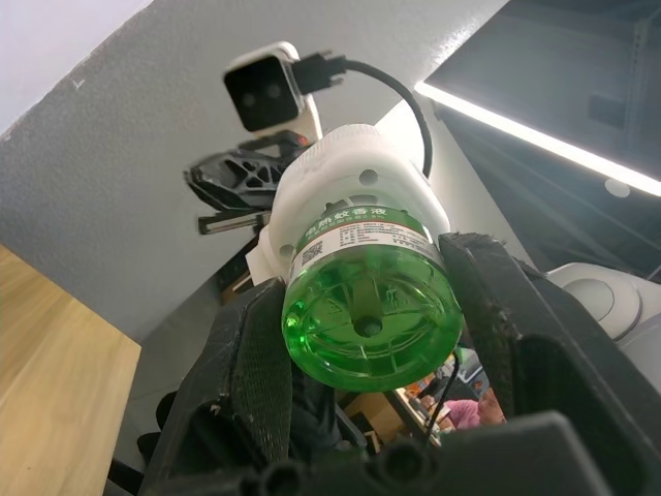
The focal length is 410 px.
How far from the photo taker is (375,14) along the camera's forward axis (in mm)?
725

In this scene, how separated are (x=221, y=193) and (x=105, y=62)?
53.9cm

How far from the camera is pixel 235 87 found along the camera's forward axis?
0.23 meters

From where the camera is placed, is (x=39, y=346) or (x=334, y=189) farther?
(x=39, y=346)

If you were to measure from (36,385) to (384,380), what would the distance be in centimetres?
37.9

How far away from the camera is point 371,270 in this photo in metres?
0.09

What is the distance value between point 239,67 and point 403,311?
0.599 feet

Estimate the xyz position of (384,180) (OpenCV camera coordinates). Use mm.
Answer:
(16, -20, 125)

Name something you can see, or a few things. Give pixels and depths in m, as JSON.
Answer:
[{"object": "liquid bottle", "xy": [371, 315], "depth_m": 0.099}]

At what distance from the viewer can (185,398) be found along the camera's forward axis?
67 millimetres

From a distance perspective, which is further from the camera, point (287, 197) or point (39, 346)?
point (39, 346)

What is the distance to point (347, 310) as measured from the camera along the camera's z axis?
99mm

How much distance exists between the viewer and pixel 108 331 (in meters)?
0.52

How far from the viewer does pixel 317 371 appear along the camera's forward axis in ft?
0.34

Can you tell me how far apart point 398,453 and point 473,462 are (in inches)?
0.41

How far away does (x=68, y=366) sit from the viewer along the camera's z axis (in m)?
0.41

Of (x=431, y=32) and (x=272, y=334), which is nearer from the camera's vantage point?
(x=272, y=334)

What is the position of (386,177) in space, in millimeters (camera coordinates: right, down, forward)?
(17, -21, 124)
